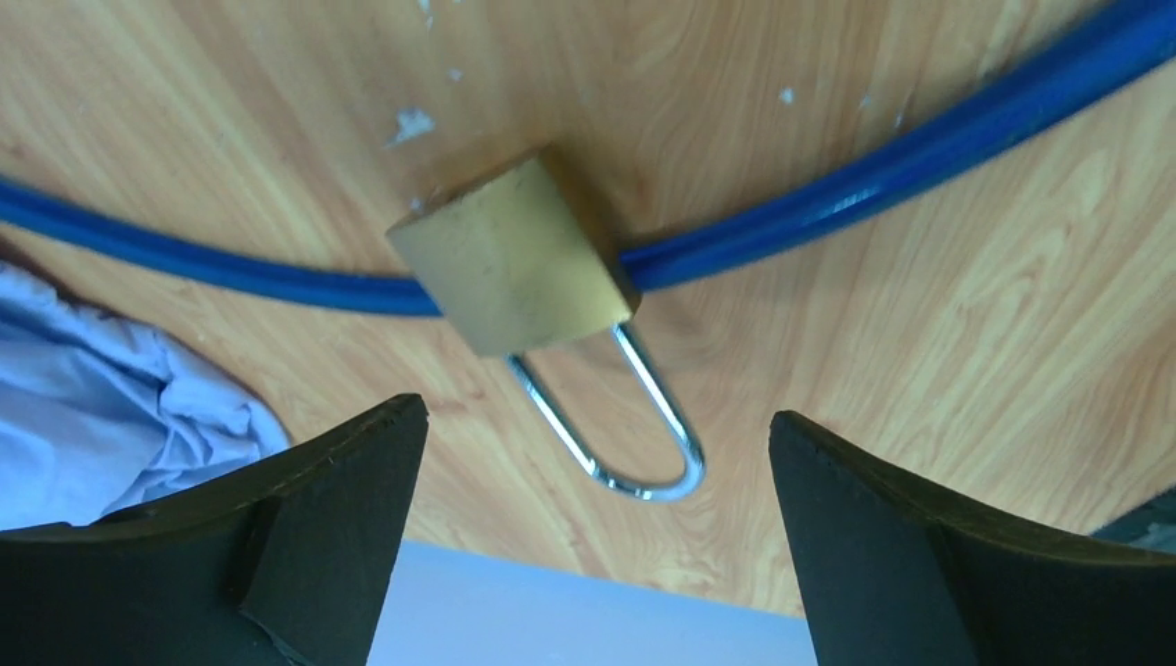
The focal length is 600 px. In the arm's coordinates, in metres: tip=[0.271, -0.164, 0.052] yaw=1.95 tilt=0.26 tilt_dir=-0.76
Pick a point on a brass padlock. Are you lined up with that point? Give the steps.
Brass padlock: pixel (529, 290)
Where the gripper would land: (635, 278)
Offset right in the picture ≈ -0.022 m
Offset up in the picture ≈ 0.018 m
Picture right, in the arm's axes = (cos(yaw), sin(yaw)) = (cos(1.95), sin(1.95)) = (-0.370, 0.929)
Picture up, in the arm's axes = (-sin(yaw), cos(yaw)) = (-0.929, -0.370)
Move = offset right × picture right + offset up × picture up = -0.022 × (-0.370, 0.929) + 0.018 × (-0.929, -0.370) = (-0.009, -0.027) m
Goal = tip + move = (0.271, -0.164) + (-0.009, -0.027) = (0.262, -0.191) m
Length of the move = √((-0.009)² + (-0.027)²) = 0.028 m
Lined up (within 0.02 m)? 0.028 ≥ 0.02, so no
